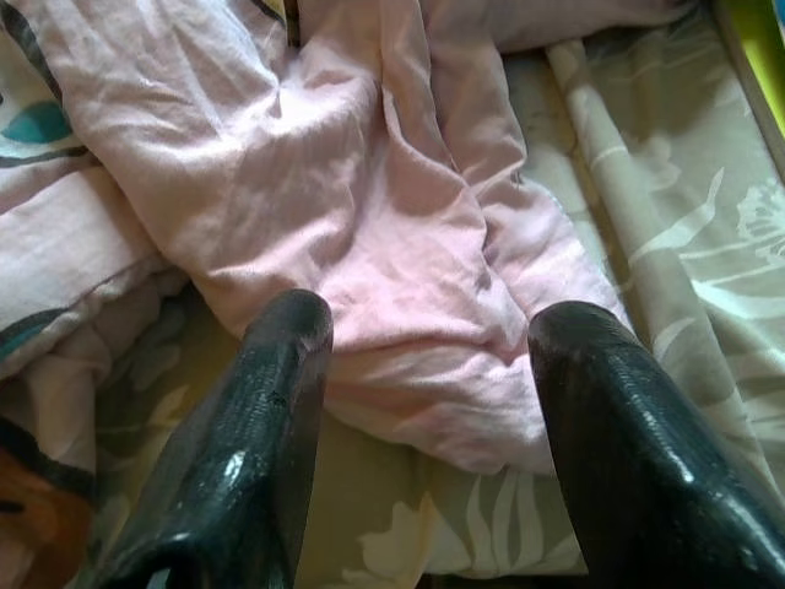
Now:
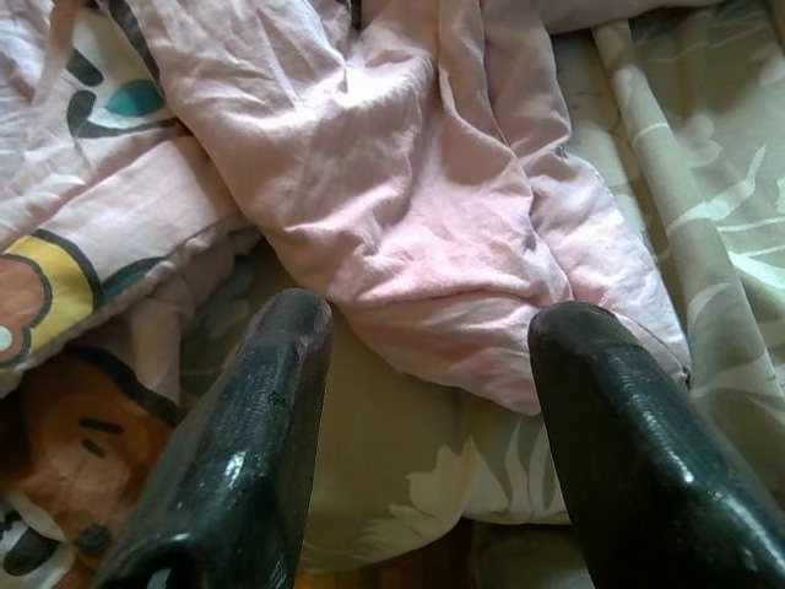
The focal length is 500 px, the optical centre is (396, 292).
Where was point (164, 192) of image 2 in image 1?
[69, 231]
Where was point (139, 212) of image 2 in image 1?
[36, 257]
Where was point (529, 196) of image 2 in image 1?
[482, 229]
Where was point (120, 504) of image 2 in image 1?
out of view
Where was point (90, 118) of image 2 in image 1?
out of view
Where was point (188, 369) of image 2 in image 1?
[108, 428]
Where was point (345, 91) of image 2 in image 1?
[277, 116]
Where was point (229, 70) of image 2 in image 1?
[141, 93]
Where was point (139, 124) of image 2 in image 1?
[42, 153]
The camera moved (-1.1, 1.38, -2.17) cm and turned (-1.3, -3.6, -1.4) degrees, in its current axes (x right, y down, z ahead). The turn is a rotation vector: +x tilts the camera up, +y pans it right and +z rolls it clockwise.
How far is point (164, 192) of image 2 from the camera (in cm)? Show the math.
Match in image 1: (69, 231)
Lens distortion: small
Corrected for the turn = (69, 231) rotated by (1.3, 3.6, 1.4) degrees = (113, 215)
Shift in x = 113 - 164 = -51 px
Pixels from centre = 113 - 396 = -283 px
Depth = (focal length · move right - pixels from centre · move ahead) / shift = (500 · (-1.1) - (-283) · (-2.17)) / (-51) = (-550 - 614.11) / (-51) = -1164.11 / (-51) = 22.8 cm
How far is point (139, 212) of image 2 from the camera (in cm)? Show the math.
Match in image 1: (36, 257)
Lens distortion: small
Corrected for the turn = (36, 257) rotated by (1.3, 3.6, 1.4) degrees = (82, 239)
Shift in x = 82 - 139 = -57 px
Pixels from centre = 82 - 396 = -314 px
Depth = (focal length · move right - pixels from centre · move ahead) / shift = (500 · (-1.1) - (-314) · (-2.17)) / (-57) = (-550 - 681.38) / (-57) = -1231.38 / (-57) = 21.6 cm
